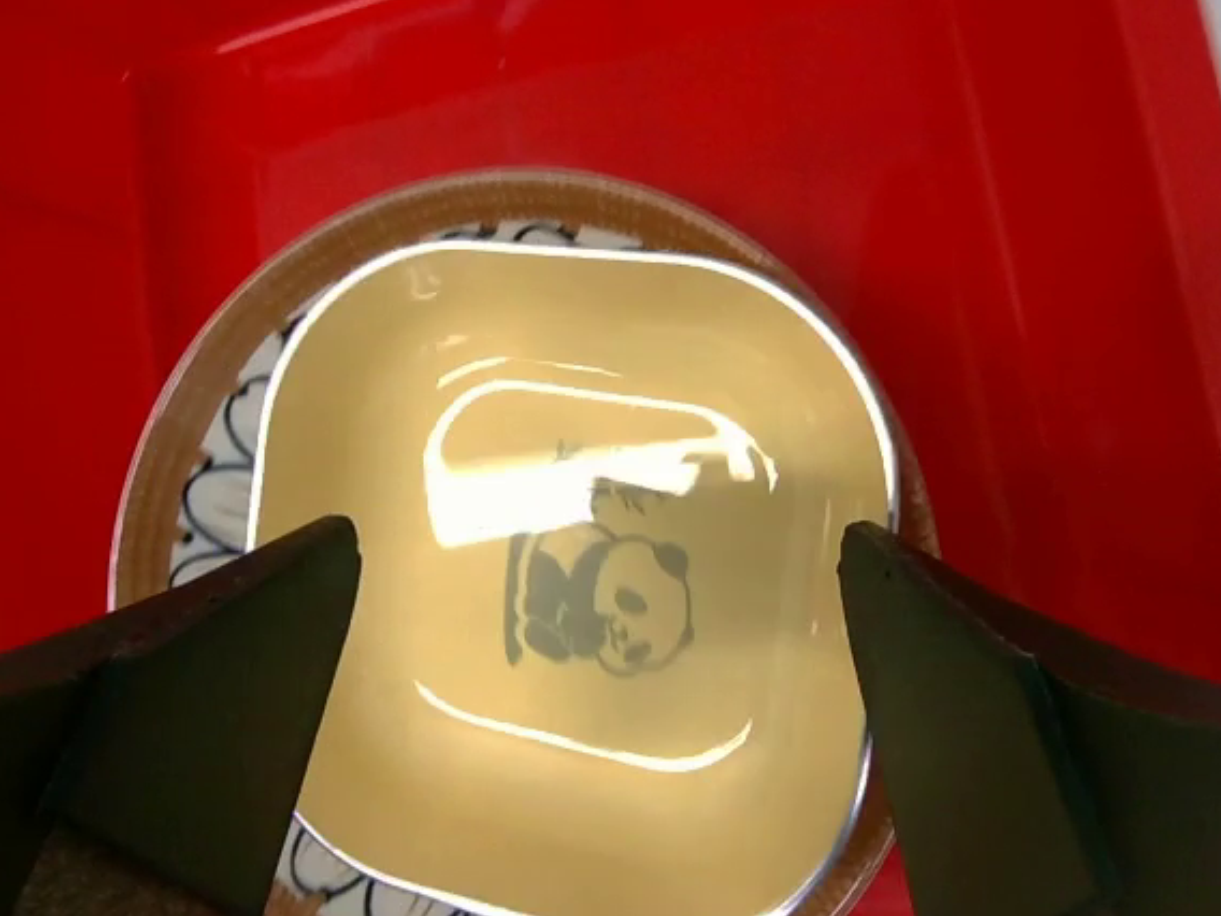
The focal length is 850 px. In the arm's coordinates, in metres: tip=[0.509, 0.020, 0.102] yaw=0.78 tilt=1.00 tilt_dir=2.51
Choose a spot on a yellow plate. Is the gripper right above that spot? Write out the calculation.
Yellow plate: at (600, 461)
Going straight down, the gripper lands at: (656, 538)
Error right in the picture ≈ -0.014 m
Error up in the picture ≈ 0.018 m
Picture right, in the arm's axes = (cos(yaw), sin(yaw)) = (cos(0.78), sin(0.78)) = (0.711, 0.703)
Picture up, in the arm's axes = (-sin(yaw), cos(yaw)) = (-0.703, 0.711)
Move = error right * picture right + error up * picture up = -0.014 * (0.711, 0.703) + 0.018 * (-0.703, 0.711) = (-0.023, 0.003) m
Target = tip + move = (0.509, 0.020) + (-0.023, 0.003) = (0.486, 0.023) m
Length of the move = sqrt((-0.023)^2 + 0.003^2) = 0.023 m
Lined up (within 0.02 m)? 0.023 >= 0.02, so no
